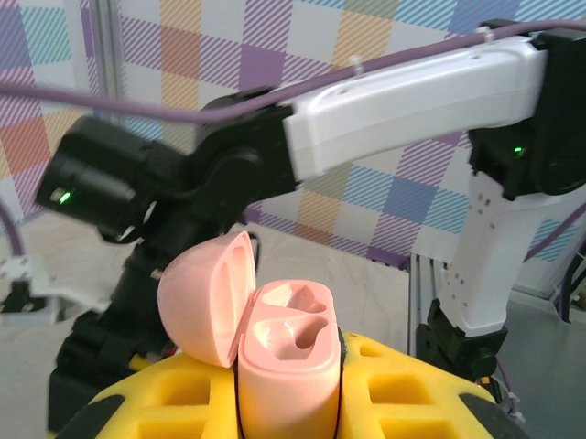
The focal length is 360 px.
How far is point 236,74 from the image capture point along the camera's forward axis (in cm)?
71.8

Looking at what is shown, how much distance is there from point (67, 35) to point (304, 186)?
544 millimetres

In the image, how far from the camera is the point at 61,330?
0.489 metres

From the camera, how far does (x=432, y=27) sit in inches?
23.02

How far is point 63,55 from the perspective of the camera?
2.222ft

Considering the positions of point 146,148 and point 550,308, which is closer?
point 146,148

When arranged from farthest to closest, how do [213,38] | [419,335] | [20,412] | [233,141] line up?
[213,38]
[419,335]
[20,412]
[233,141]

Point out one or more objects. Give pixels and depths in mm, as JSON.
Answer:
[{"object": "hinged lid", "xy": [206, 303], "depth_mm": 65}, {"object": "pink charging case", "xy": [286, 367], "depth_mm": 63}]

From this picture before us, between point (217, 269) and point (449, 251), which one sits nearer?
point (217, 269)

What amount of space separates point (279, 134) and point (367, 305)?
477 millimetres

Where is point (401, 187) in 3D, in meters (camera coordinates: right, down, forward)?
(0.231, -0.067, 0.731)

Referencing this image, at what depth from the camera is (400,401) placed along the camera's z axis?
0.221ft

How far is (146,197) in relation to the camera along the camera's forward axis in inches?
9.58

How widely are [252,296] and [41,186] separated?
0.194m

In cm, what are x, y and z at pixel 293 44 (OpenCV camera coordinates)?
(1.0, -32.6, 66.0)

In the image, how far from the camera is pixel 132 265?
25.6 centimetres

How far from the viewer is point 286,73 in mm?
689

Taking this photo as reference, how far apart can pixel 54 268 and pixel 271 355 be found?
2.100 ft
